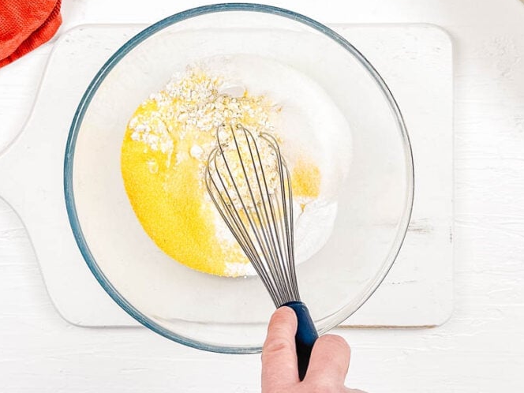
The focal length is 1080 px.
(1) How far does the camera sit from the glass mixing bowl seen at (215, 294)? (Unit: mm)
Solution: Roughly 771 mm.
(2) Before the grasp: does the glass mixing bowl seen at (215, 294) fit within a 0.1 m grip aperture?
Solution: No.
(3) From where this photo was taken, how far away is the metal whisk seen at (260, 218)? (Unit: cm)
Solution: Roughly 73.3 cm.
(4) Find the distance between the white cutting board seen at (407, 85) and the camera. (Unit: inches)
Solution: Roughly 31.2 in.
